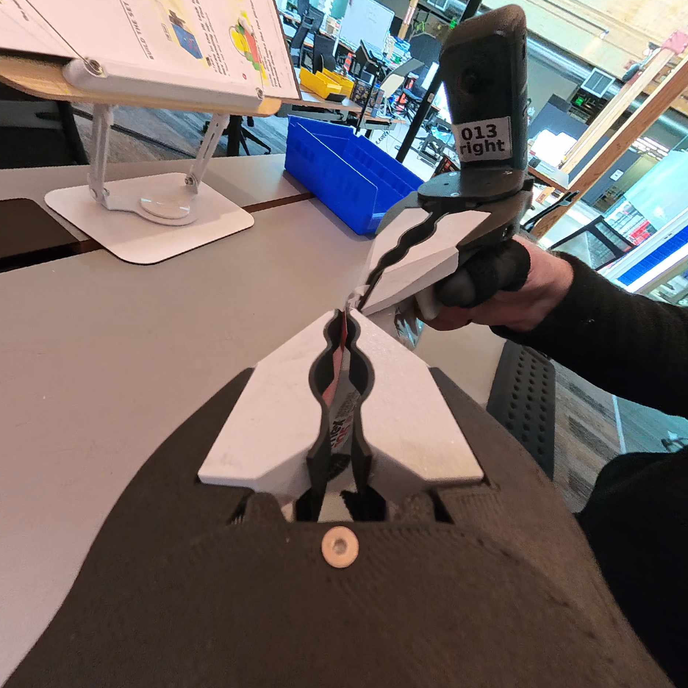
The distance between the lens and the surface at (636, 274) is 430.8 centimeters.
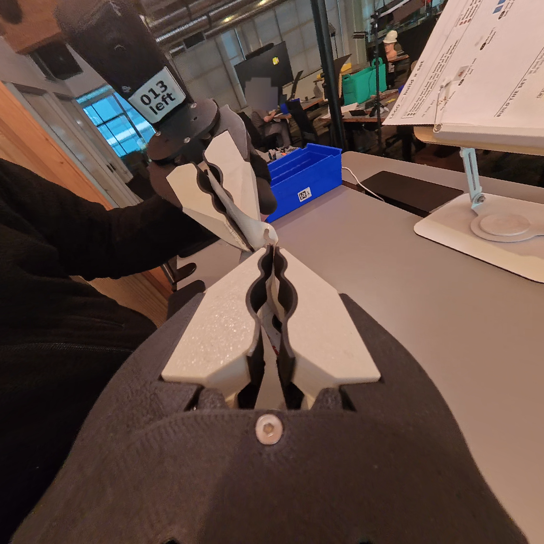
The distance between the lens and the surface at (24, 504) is 17.0 centimeters.
